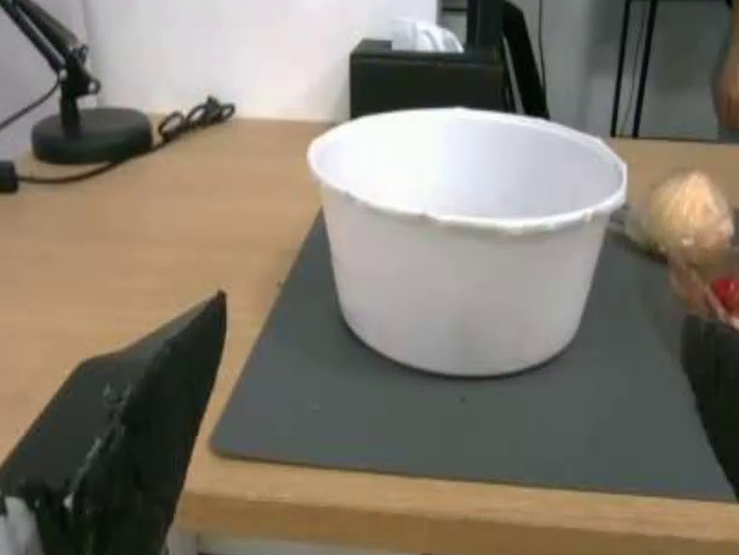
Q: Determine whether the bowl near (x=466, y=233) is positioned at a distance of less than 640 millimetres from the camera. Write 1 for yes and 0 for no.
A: 1
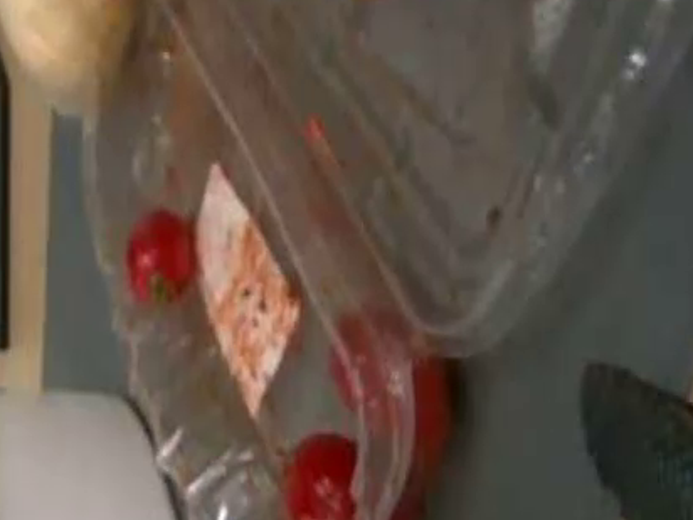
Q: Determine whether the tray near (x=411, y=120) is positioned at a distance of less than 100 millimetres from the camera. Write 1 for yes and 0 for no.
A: 0
